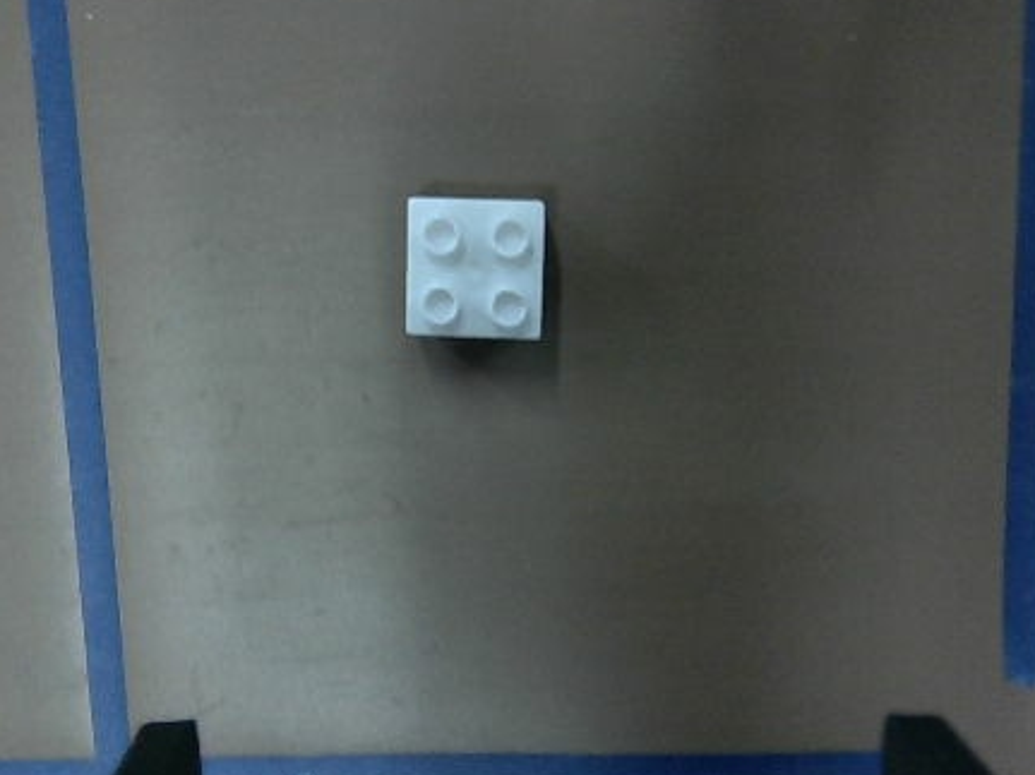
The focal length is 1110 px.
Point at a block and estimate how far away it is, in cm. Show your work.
Position in the image: (471, 245)
Opposite edges: (472, 336), (476, 199)
Size in pixels = √((476 − 472)² + (336 − 199)²) = 137 px
Real size ≈ 3.4 cm
Distance = focal length × real size / size in pixels = 1110 × 3.4 / 137 = 27.5 cm
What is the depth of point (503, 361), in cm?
29.5
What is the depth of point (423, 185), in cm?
29.0
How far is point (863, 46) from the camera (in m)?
0.276
